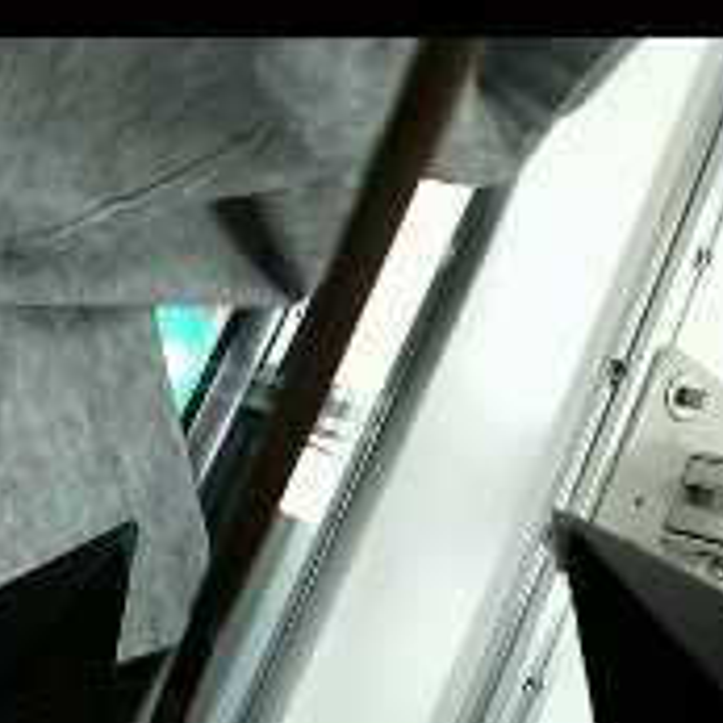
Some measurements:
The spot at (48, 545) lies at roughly 28 centimeters from the camera.
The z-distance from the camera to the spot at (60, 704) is 9 centimeters.
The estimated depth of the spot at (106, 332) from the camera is 28 centimeters.
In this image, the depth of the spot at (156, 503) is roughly 29 centimeters.
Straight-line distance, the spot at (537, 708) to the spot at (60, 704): 30 centimeters.
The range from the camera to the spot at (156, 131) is 22 centimeters.
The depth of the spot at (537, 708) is 36 centimeters.
